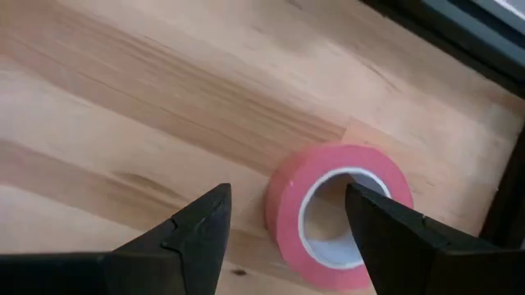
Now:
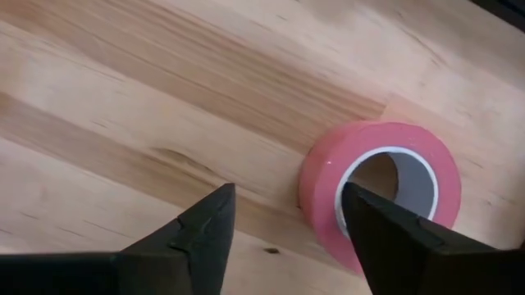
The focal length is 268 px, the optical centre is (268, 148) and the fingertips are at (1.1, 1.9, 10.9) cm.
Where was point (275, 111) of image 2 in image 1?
[240, 135]
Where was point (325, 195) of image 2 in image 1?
[289, 215]
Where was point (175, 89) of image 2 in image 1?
[139, 114]
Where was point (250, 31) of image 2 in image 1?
[217, 59]
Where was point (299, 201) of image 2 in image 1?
[266, 222]
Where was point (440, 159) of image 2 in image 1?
[393, 179]
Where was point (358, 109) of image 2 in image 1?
[319, 132]
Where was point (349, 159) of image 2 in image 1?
[311, 179]
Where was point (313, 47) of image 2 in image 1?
[277, 75]
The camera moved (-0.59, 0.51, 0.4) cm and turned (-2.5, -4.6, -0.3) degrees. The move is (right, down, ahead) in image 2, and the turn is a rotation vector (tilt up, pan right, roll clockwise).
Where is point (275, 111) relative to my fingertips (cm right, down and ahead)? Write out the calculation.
Same point in image 1: (240, 135)
Lens distortion: small
Corrected for the turn = (240, 135) rotated by (2.5, 4.6, 0.3) degrees = (262, 123)
Shift in x = 262 - 275 = -13 px
Pixels from centre = 262 - 268 = -6 px
Depth = (focal length · move right - pixels from centre · move ahead) / shift = (268 · (-0.59) - (-6) · 0.4) / (-13) = (-158.12 - (-2.4)) / (-13) = -155.72 / (-13) = 12.0 cm
Right of the camera = (x - centre x) · depth / focal length = (275 - 268) · 12.0 / 268 = 0.3 cm
Down from the camera = (y - centre y) · depth / focal length = (111 - 148) · 12.0 / 268 = -1.7 cm
Offset = (right, down, depth) - fingertips = (0.3, -1.7, 12.0) - (1.1, 1.9, 10.9) = (-0.8, -3.6, 1.1) cm
If I closed now, would that point be between the fingertips? no
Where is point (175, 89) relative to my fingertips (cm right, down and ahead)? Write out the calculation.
Same point in image 1: (139, 114)
Lens distortion: small
Corrected for the turn = (139, 114) rotated by (2.5, 4.6, 0.3) degrees = (164, 103)
Shift in y = 103 - 89 = 14 px
Pixels from centre = 103 - 148 = -45 px
Depth = (focal length · move down - pixels from centre · move ahead) / shift = (268 · 0.51 - (-45) · 0.4) / 14 = (136.68 - (-18)) / 14 = 154.68 / 14 = 11.0 cm
Right of the camera = (x - centre x) · depth / focal length = (175 - 268) · 11.0 / 268 = -3.8 cm
Down from the camera = (y - centre y) · depth / focal length = (89 - 148) · 11.0 / 268 = -2.4 cm
Offset = (right, down, depth) - fingertips = (-3.8, -2.4, 11.0) - (1.1, 1.9, 10.9) = (-4.9, -4.3, 0.1) cm
If I closed now, would that point be between the fingertips? no
